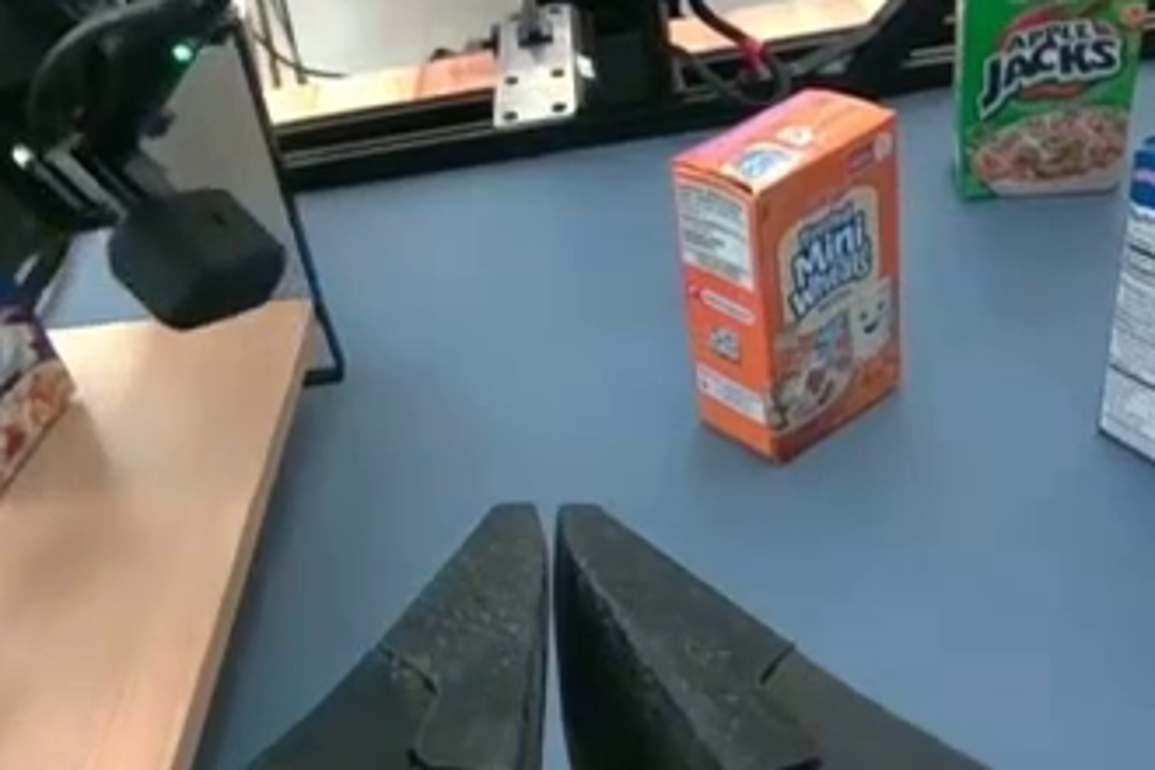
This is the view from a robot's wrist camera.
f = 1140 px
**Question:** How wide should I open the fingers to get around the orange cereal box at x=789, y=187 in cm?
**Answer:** 8.0 centimeters

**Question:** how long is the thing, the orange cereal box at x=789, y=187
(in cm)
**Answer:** 13.0 centimeters

